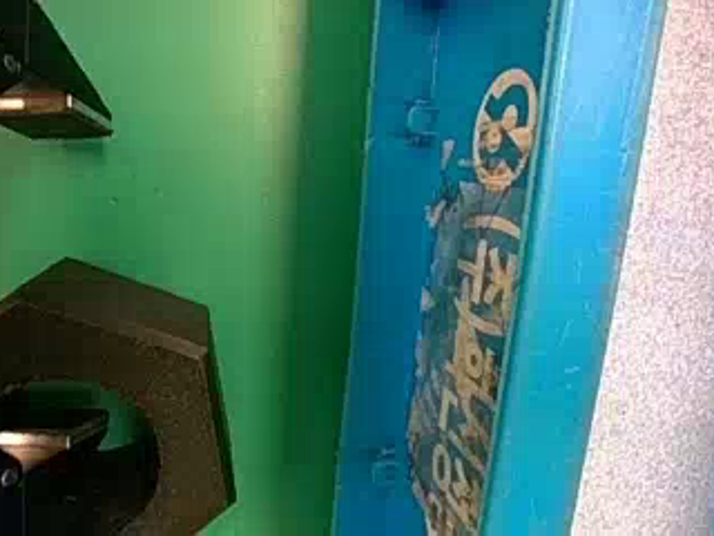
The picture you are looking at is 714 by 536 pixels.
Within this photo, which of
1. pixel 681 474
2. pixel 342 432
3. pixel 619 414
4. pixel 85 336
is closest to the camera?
pixel 85 336

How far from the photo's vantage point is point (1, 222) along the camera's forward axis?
151 mm

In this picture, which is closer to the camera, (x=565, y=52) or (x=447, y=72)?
(x=565, y=52)

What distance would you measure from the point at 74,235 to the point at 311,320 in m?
0.09

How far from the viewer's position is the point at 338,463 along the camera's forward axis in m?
0.19

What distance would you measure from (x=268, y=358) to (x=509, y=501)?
11.0 cm

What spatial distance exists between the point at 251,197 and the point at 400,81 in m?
0.07

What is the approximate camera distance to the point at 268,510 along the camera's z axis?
0.20 meters

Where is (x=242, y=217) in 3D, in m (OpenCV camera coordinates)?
(-0.042, -0.018, 0.173)

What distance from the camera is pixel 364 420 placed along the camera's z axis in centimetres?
18.5

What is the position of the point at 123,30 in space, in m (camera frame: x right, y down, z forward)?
(-0.076, -0.077, 0.151)

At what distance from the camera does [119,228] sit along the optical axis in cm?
16.1

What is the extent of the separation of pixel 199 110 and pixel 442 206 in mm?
89

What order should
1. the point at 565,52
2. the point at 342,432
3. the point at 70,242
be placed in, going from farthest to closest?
the point at 342,432
the point at 70,242
the point at 565,52

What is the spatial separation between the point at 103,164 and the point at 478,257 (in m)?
0.12

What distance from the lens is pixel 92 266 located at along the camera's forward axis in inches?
6.31

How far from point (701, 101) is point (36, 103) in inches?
9.43

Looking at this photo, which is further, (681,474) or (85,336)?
(681,474)

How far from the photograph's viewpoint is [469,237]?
0.468 ft

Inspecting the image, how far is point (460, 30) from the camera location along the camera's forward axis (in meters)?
0.15

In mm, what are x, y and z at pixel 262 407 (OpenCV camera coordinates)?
(-38, 55, 188)

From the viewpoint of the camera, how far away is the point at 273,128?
0.558 ft

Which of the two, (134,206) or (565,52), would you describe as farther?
(134,206)
